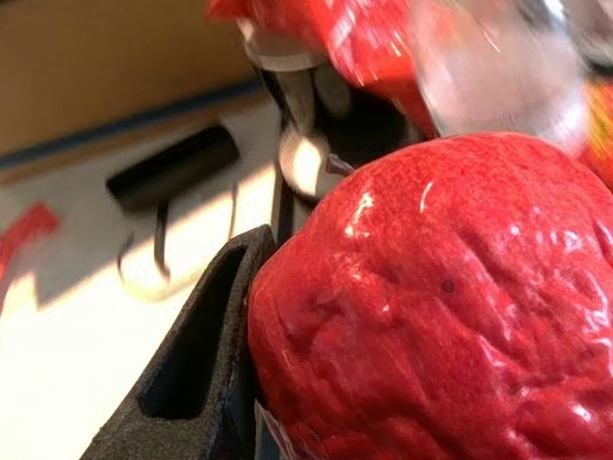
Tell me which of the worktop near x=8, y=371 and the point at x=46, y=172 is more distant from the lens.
The point at x=46, y=172 is more distant.
